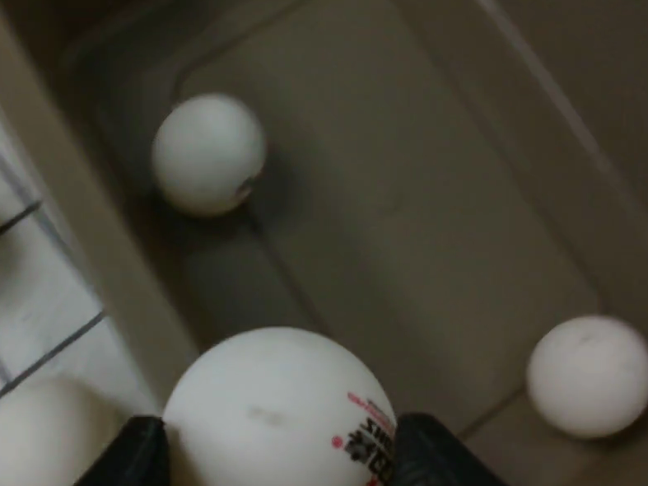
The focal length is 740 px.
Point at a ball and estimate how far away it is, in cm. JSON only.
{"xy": [591, 369], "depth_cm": 24.6}
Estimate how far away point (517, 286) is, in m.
0.279
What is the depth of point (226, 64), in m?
0.287
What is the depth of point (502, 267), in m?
0.281
